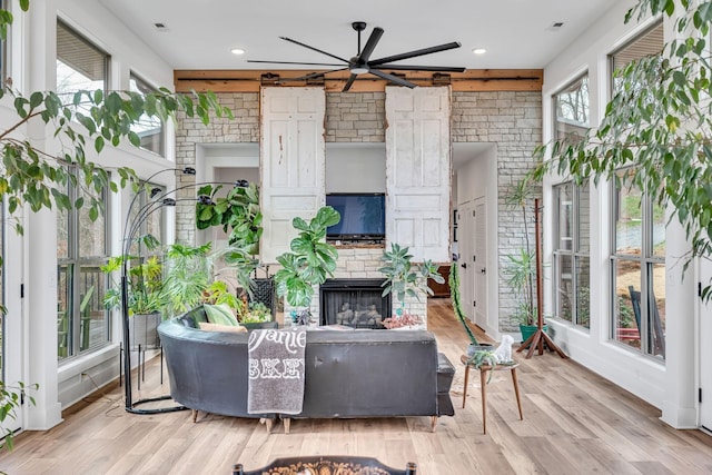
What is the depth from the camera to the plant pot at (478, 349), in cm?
369.1
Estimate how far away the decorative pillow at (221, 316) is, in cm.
463.3
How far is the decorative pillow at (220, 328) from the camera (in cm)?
398.5
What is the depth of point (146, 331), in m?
4.492
